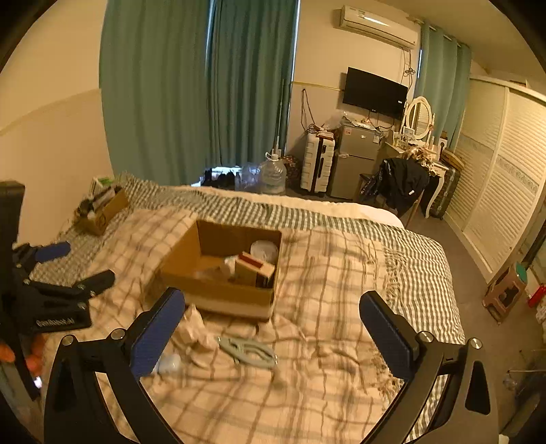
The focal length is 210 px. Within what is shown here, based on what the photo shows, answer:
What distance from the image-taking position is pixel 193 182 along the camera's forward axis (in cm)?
209.5

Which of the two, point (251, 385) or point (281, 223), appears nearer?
point (251, 385)

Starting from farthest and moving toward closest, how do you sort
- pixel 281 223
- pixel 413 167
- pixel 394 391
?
pixel 413 167 → pixel 281 223 → pixel 394 391

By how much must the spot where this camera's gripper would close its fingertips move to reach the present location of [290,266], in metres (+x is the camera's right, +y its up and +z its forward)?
(0.043, -0.059, 0.404)

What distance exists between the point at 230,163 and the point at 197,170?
52.1 centimetres

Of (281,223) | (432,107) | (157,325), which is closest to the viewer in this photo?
(157,325)

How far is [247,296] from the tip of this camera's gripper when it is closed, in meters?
0.243

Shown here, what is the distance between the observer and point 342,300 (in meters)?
0.451

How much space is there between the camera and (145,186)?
79.4 centimetres

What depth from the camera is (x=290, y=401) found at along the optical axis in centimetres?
23.8

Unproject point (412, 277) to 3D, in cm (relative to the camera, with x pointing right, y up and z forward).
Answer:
(40.7, -14.1, 50.7)

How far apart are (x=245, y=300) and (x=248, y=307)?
24 mm

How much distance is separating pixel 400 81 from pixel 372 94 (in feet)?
1.480

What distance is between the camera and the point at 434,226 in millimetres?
1959

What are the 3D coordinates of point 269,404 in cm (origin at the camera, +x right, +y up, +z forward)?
(-0.5, -26.3, 23.5)

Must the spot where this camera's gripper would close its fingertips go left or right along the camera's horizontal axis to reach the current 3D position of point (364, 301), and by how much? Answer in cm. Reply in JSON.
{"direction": "right", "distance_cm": 4.6}

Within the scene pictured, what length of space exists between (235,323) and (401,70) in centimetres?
275.6

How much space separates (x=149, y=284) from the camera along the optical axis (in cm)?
42.3

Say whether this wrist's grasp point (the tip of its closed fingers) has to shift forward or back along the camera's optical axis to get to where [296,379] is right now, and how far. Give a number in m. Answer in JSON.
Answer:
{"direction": "forward", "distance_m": 0.159}

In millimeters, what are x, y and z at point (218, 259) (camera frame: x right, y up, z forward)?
(-144, -80, 541)

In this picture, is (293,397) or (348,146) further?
(348,146)

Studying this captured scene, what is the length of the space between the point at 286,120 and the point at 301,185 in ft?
2.565

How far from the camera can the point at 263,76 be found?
6.165 ft

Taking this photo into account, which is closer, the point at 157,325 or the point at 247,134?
the point at 157,325

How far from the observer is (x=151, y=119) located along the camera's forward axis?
1159 mm

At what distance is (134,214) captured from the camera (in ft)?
2.026

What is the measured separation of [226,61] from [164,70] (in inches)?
39.77
